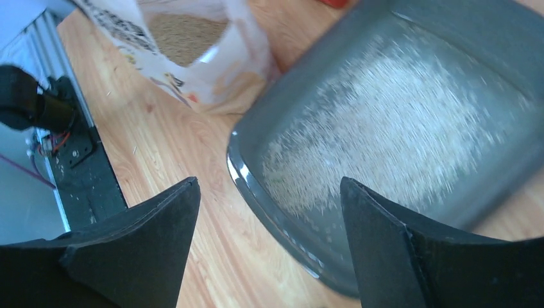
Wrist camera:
The spot at pixel (528, 58) or the spot at pixel (452, 45): which one is farther away from the camera?
spot at pixel (452, 45)
The spot at pixel (335, 207) or the spot at pixel (349, 278): which one is farther away from the camera?
spot at pixel (335, 207)
The spot at pixel (495, 143) or the spot at pixel (204, 242): which one is farther away from the camera?
spot at pixel (204, 242)
Estimate the camera's range to the spot at pixel (302, 153). Measure in mm. Digits only.
386
If you stretched a string from the spot at pixel (528, 58) straight to the spot at pixel (349, 278), how long would it be, in mm? Digits only.
297
